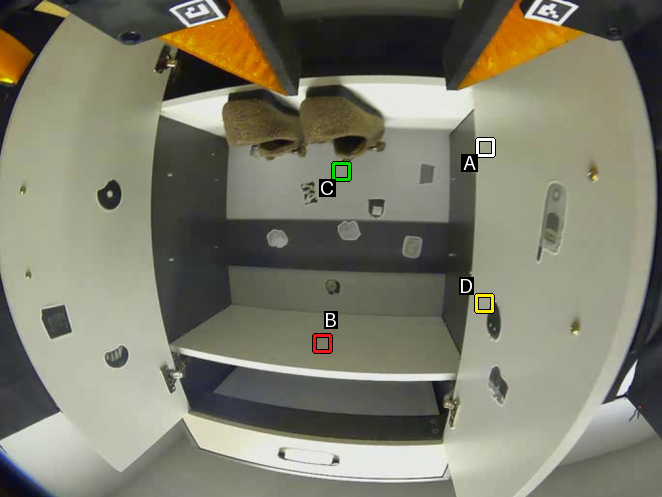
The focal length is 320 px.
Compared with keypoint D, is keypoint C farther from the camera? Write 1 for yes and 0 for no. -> 1
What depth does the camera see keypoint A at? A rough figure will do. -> 30 cm
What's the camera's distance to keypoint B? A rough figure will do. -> 55 cm
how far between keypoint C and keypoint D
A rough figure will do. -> 47 cm
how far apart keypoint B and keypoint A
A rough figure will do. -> 46 cm
